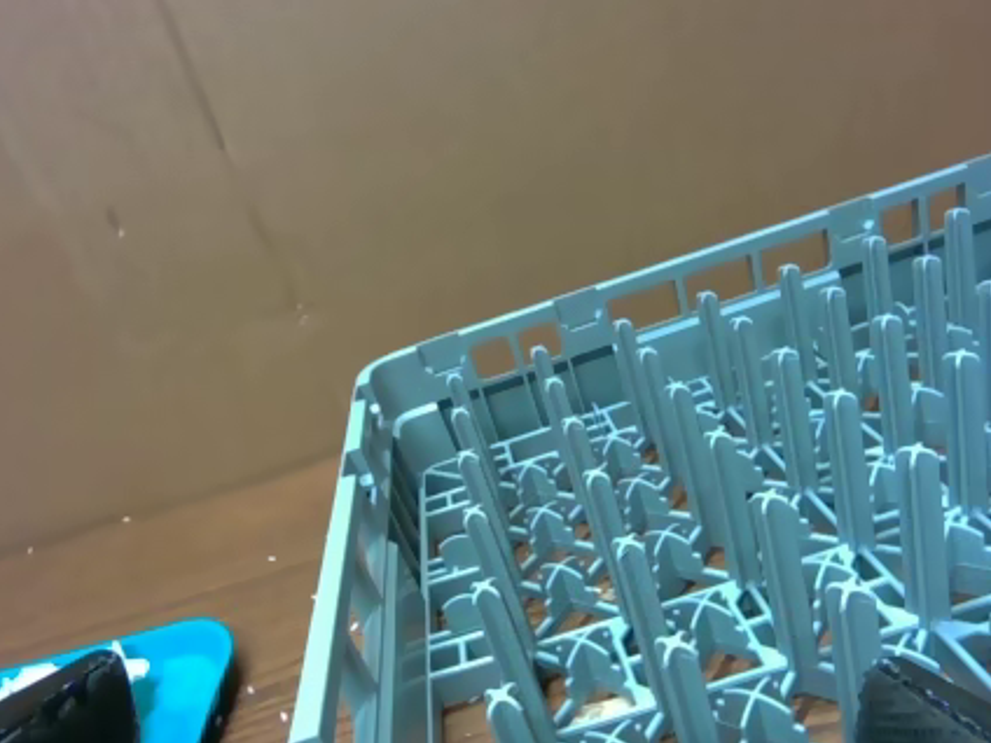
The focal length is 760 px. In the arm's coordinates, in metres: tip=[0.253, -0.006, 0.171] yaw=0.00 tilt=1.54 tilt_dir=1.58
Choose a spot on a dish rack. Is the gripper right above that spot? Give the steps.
Dish rack: pixel (840, 510)
Spot straight below the gripper: below the image
Gap right in the image: about 0.110 m
Gap up in the image: about 0.212 m
Image right, in the arm's axes = (cos(yaw), sin(yaw)) = (cos(0.00), sin(0.00)) = (1.000, 0.000)
Image up, in the arm's axes = (-sin(yaw), cos(yaw)) = (0.000, 1.000)
Move = gap right * image right + gap up * image up = 0.110 * (1.000, 0.000) + 0.212 * (0.000, 1.000) = (0.110, 0.212) m
Goal = tip + move = (0.253, -0.006) + (0.110, 0.212) = (0.363, 0.206) m
Distance to move = sqrt(0.110^2 + 0.212^2) = 0.239 m
Lined up (within 0.02 m)? 0.239 >= 0.02, so no
